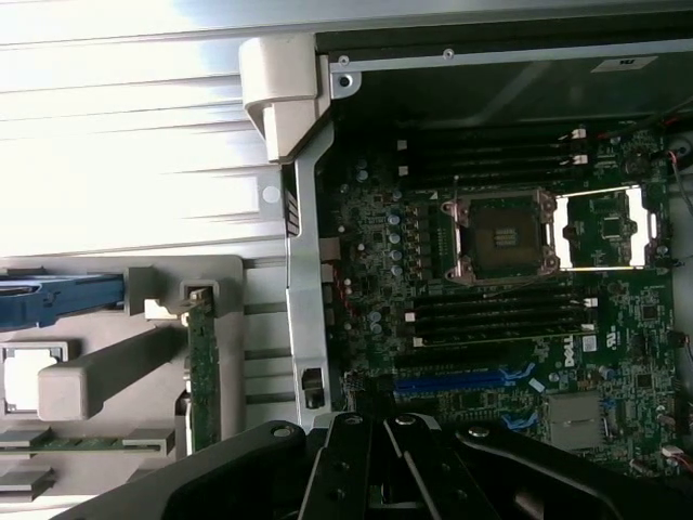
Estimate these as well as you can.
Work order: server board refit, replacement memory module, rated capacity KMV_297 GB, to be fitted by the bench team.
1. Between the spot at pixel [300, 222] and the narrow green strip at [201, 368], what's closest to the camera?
Closer: the spot at pixel [300, 222]
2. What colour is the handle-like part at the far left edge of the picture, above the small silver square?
It is blue.
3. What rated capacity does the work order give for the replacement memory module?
KMV_297 GB
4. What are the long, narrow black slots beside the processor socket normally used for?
Holding memory modules
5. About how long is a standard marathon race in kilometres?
About 42.2 kilometres
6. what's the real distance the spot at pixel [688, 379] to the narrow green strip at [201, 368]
Around 404mm, point to point.
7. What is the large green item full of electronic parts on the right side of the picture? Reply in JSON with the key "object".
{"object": "computer motherboard"}
